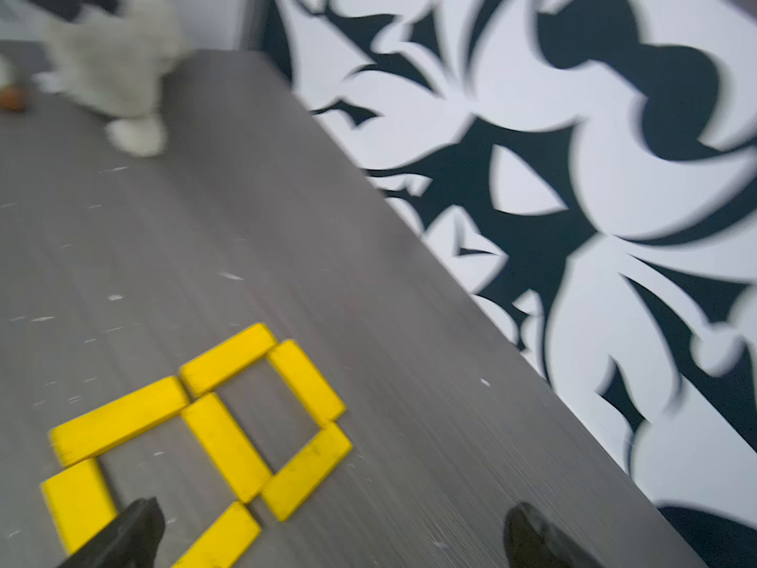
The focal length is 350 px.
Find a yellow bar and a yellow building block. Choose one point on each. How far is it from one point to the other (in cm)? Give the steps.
Yellow bar: at (216, 550), depth ≈ 25.7 cm
Yellow building block: at (226, 443), depth ≈ 29.5 cm
Offset in the image plane ≈ 6.1 cm
Depth offset = 29.5 - 25.7 = 3.8 cm
Straight-line distance = √(offset in the image plane² + depth offset²) = √(6.1² + 3.8²) = 7.2 cm
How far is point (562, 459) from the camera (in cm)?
45.1
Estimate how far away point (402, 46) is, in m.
0.530
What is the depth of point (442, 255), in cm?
60.5
